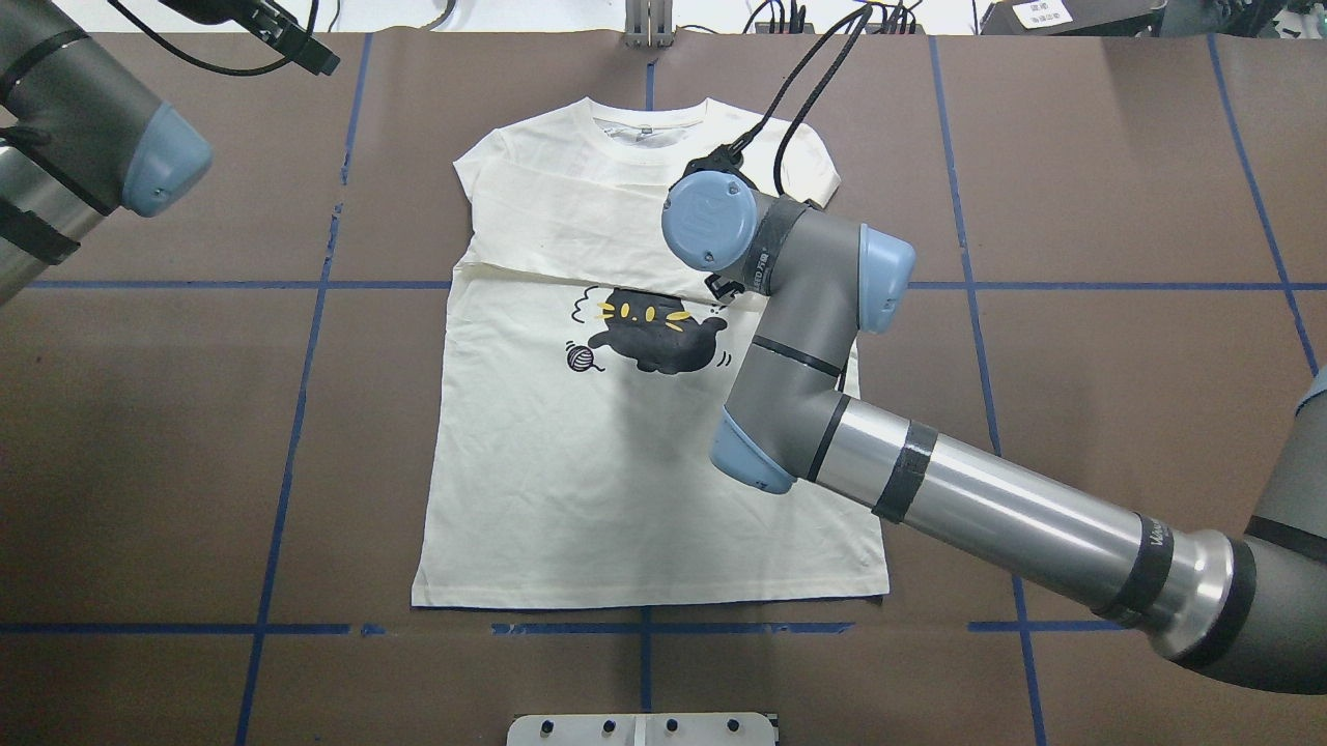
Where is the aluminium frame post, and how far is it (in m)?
(648, 23), 0.991 m
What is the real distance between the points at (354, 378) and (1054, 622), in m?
0.82
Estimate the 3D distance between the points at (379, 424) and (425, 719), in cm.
31.9
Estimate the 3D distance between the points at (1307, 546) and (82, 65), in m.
0.86
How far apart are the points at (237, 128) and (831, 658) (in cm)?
100.0
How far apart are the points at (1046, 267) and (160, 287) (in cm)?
109.9
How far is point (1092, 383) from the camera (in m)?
0.86
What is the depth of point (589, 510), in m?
0.80
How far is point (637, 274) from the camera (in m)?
0.89
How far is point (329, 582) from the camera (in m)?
0.77
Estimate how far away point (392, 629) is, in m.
0.76
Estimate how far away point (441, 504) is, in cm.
79.3
